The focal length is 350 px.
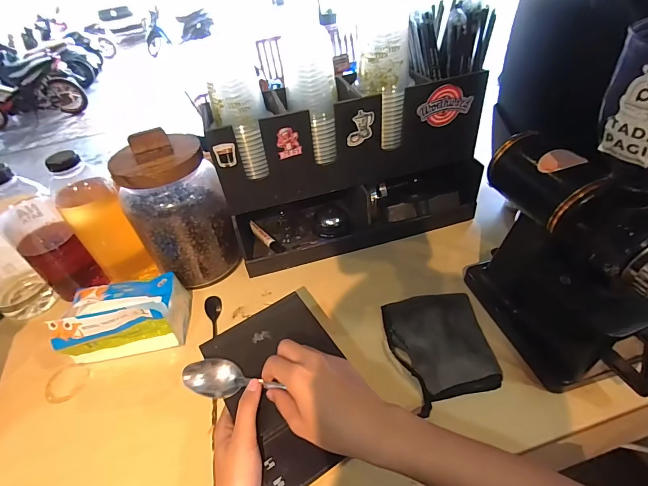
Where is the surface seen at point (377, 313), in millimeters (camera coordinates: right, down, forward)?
(77, 102, 508)

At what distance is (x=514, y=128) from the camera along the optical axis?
53.7 cm

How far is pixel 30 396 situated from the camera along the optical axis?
0.459 m

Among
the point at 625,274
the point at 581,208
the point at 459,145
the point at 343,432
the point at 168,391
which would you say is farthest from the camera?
the point at 459,145

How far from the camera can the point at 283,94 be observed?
1.688 feet

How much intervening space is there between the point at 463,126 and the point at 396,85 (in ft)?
0.419

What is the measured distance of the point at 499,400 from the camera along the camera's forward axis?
1.346 ft

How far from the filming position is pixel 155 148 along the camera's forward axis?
1.567 feet

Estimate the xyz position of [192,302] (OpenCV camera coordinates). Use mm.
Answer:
(-208, 94, 554)

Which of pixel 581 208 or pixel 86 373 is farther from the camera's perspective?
pixel 86 373

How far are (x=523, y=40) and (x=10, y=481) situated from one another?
838 mm

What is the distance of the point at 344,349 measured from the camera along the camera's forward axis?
1.550 feet

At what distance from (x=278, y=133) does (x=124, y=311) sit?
0.303m

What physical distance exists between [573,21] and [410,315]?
0.397 meters

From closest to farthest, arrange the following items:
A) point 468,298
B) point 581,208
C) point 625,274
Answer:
point 625,274 → point 581,208 → point 468,298

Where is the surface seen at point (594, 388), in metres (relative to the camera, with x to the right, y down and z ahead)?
(0.312, 0.168, 0.407)

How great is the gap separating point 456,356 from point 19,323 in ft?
2.203

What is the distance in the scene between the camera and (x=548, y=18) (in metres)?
0.450

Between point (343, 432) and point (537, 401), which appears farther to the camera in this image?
point (537, 401)

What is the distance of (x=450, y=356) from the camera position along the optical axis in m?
0.419

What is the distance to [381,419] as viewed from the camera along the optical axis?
0.938 ft

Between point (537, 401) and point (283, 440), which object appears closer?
point (283, 440)

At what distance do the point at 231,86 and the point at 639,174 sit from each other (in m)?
0.443
